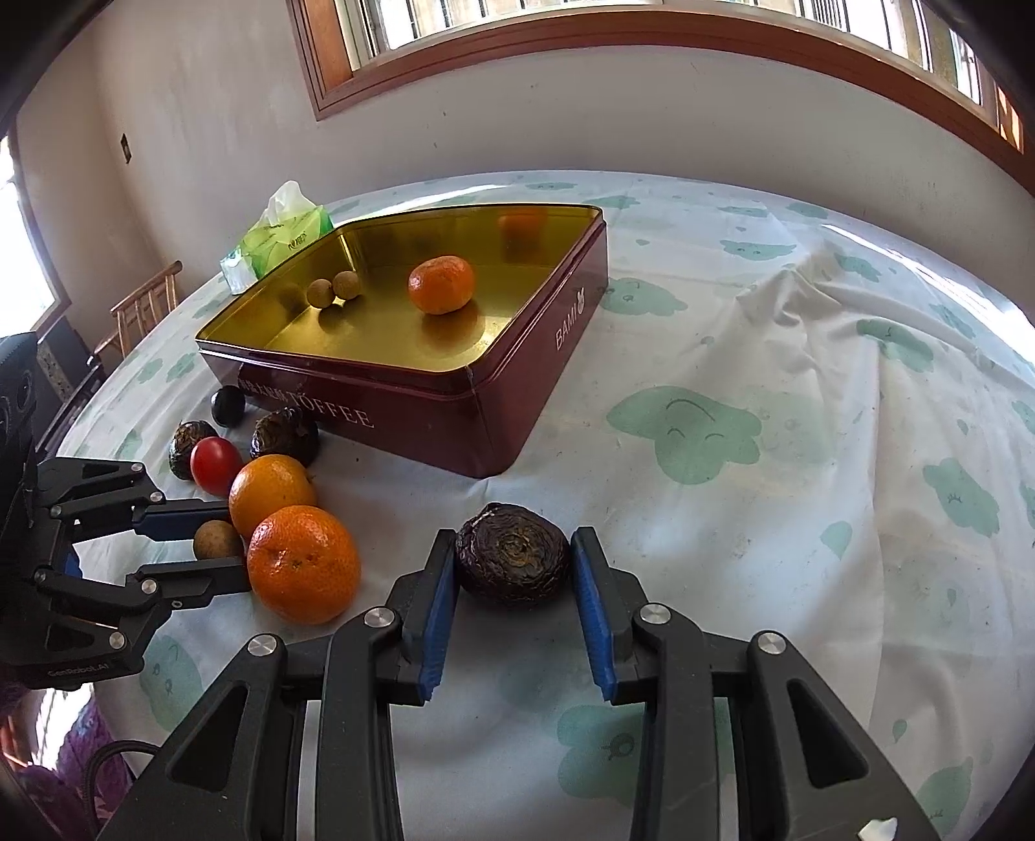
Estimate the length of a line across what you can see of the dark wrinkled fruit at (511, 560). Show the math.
Real span ≈ 2.9 cm
Edge pixels: (503, 603), (522, 506)
Span in pixels = √((522 - 503)² + (603 - 506)²) = 99 px
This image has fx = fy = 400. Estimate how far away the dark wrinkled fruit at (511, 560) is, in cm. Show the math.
Depth = focal length × real span / span in pixels = 400 × 2.9 / 99 = 11.7 cm
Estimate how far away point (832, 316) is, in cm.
19.1
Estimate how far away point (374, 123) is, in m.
0.62
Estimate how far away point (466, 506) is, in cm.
14.7
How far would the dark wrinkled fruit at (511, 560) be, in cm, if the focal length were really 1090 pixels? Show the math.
Depth = focal length × real span / span in pixels = 1090 × 2.9 / 99 = 31.9 cm
